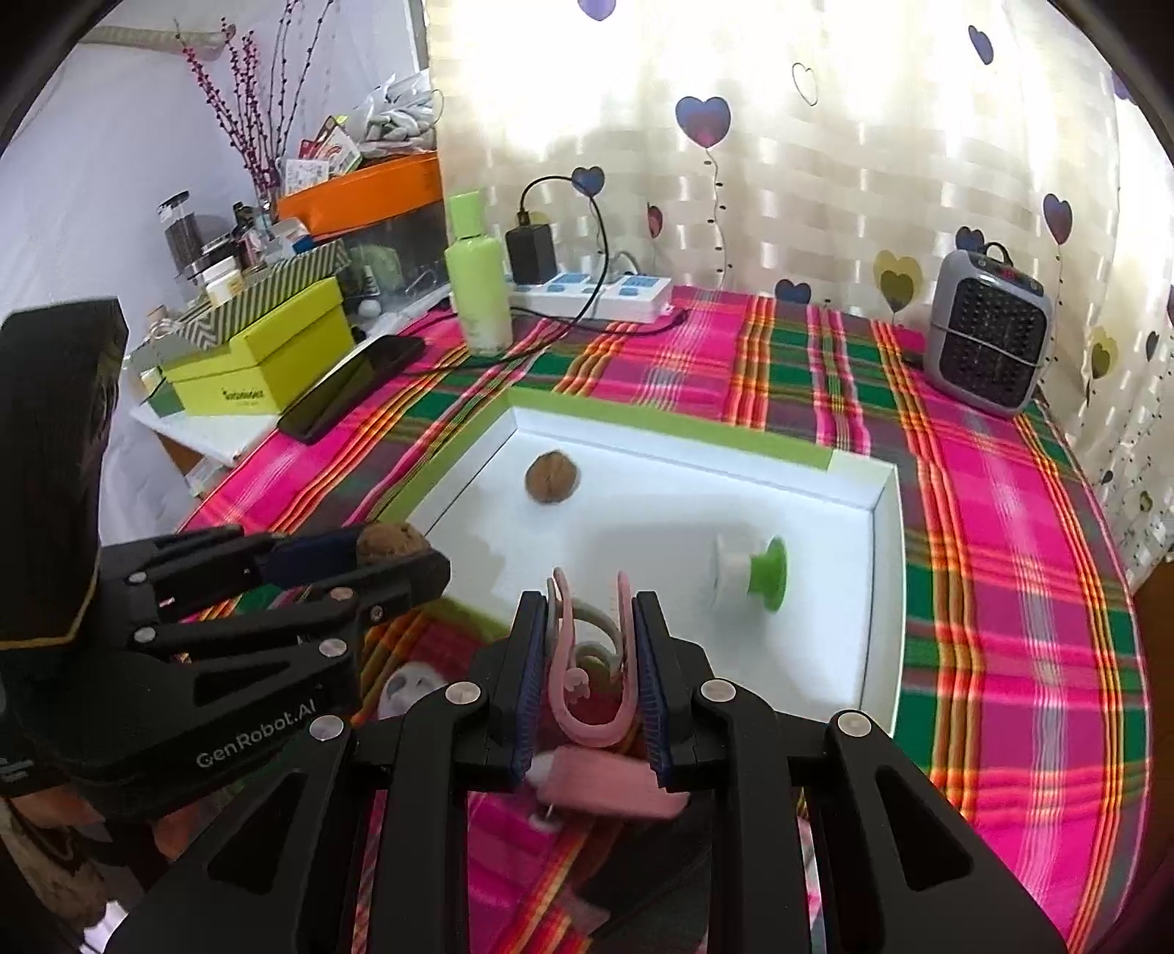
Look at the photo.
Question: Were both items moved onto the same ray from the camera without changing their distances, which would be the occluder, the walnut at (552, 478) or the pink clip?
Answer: the pink clip

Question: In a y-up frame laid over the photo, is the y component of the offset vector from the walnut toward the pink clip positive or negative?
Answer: negative

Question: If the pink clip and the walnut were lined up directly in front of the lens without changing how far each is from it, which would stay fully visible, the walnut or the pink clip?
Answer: the pink clip

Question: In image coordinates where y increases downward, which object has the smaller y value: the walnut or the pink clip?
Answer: the walnut

